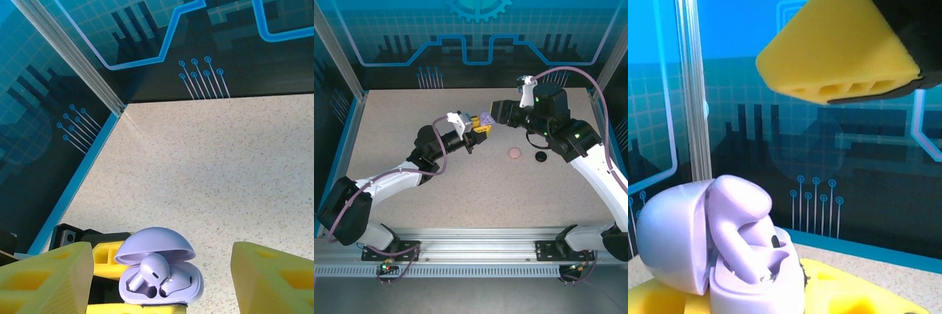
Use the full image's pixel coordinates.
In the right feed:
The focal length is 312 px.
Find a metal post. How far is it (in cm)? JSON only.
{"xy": [689, 76], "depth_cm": 74.5}
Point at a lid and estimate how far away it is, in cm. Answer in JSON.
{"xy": [670, 240], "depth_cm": 6.0}
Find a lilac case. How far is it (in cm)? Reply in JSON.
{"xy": [754, 309], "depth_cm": 5.6}
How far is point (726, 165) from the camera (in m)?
0.81
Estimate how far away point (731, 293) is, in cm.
5.8
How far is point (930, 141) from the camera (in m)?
0.58
